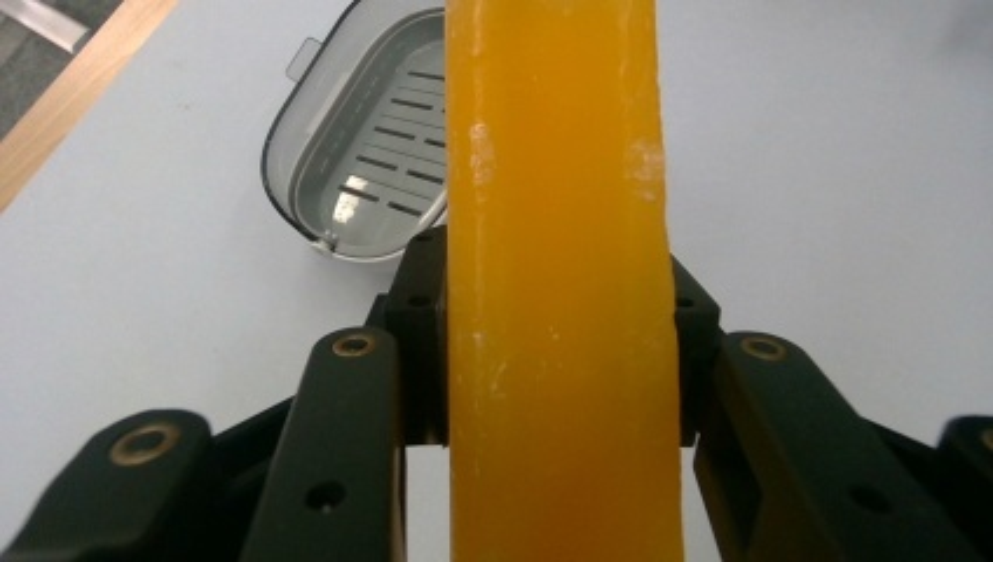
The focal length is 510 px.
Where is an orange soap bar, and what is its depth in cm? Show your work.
Location: (560, 282)
Edge pixels: (448, 283), (670, 278)
Size in pixels = sqrt((670 - 448)^2 + (283 - 278)^2) = 222 px
True size: about 3.4 cm
Depth = focal length * true size / size in pixels = 510 * 3.4 / 222 = 7.8 cm
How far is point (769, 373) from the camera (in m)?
0.07
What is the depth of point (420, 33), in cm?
24.1
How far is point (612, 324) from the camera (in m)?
0.07
